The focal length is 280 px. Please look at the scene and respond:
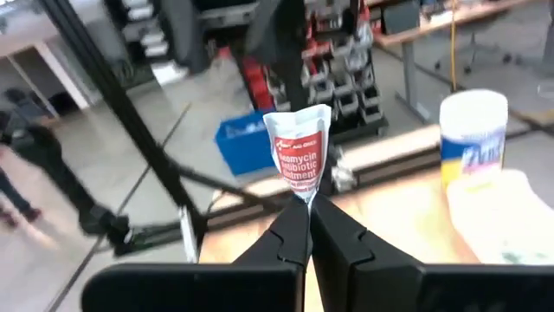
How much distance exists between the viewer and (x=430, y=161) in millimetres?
714

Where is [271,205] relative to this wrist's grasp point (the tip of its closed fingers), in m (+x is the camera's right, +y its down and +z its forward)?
(-0.028, 0.109, 0.633)

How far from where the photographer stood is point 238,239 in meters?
0.721

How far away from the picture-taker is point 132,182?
3.004m

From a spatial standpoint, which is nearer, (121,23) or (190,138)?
(121,23)

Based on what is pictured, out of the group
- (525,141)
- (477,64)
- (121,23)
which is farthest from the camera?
(477,64)

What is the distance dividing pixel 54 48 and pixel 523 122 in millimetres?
6099

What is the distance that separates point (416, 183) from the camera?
68.4cm

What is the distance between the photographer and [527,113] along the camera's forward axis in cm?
209.7

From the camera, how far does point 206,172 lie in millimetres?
2696

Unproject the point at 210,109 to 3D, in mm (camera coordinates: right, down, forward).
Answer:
(-1011, -721, 4202)

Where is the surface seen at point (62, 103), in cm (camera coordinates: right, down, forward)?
(-373.8, -93.7, 479.7)

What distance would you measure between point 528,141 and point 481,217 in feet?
6.521

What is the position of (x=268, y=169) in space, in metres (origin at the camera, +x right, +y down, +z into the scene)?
(-0.082, 0.106, 2.503)

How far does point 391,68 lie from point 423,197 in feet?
11.213

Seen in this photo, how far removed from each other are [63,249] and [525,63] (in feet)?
15.426

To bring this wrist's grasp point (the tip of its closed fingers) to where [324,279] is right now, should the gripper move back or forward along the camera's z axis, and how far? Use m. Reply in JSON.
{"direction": "back", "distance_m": 0.029}

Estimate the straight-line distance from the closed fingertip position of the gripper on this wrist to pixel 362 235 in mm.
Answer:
41

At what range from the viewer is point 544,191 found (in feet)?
5.159

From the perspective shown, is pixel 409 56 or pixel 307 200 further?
pixel 409 56

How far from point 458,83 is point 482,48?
0.907 m

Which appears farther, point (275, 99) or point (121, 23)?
point (275, 99)

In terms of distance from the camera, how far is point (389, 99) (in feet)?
9.674

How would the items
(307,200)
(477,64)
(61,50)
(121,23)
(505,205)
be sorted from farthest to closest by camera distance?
(61,50) > (477,64) > (505,205) > (121,23) > (307,200)

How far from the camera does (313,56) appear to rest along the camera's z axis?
2.196 metres

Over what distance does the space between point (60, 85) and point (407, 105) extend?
5.386 meters

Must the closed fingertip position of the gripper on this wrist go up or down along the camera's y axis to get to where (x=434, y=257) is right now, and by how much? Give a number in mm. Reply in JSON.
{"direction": "down", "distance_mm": 168}
